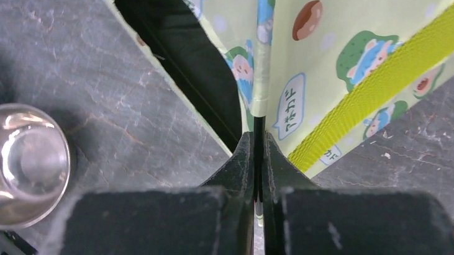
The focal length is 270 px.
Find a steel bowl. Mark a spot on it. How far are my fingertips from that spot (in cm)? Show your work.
Where the fingertips would meet: at (258, 138), depth ≈ 14.9 cm
Steel bowl: at (35, 156), depth ≈ 33.5 cm
Forward = object depth - fingertip depth = 33.5 - 14.9 = 18.6 cm
Right of the fingertips ≈ -28.5 cm
Down from the fingertips ≈ 4.5 cm
Straight-line distance = √(forward² + right² + down²) = √(18.6² + (-28.5)² + 4.5²) = 34.3 cm
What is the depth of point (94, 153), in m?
0.34
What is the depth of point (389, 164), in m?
0.32
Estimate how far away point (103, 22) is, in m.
0.35
